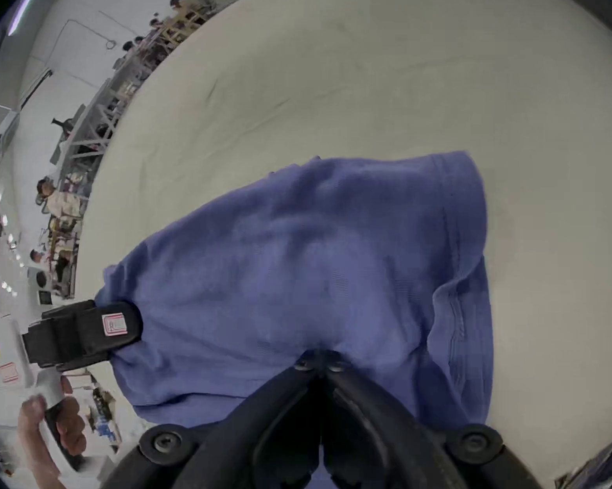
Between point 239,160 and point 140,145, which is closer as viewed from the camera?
point 239,160

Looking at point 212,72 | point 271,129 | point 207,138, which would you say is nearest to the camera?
point 271,129

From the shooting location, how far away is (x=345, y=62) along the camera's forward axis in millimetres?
152

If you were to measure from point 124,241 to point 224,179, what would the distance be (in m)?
0.26

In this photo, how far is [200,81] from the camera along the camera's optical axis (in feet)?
0.99

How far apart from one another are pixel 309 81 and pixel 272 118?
1.92 inches

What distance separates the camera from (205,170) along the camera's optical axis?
20.3 cm

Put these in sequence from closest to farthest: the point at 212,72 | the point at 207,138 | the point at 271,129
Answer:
the point at 271,129 < the point at 207,138 < the point at 212,72

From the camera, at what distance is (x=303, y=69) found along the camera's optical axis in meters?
0.17

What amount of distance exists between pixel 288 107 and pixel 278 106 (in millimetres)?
13

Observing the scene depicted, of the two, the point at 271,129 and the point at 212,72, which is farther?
the point at 212,72

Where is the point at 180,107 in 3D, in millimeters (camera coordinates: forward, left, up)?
(304, 221, 241)

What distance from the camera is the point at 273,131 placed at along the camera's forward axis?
0.553ft

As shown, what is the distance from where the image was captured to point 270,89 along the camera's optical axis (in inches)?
7.38

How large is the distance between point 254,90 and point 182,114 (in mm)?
172

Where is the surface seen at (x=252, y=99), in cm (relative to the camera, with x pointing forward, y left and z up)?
(19.8, 5.8, 15.2)

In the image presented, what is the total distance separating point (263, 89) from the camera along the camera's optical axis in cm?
19.4

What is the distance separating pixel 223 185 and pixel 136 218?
0.21 meters

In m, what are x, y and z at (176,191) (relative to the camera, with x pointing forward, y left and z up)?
(0.223, 0.147, 0.061)

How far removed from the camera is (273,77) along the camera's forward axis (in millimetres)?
193

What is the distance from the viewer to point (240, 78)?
0.740 ft

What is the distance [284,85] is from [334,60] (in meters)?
0.05

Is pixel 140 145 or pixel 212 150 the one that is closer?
pixel 212 150
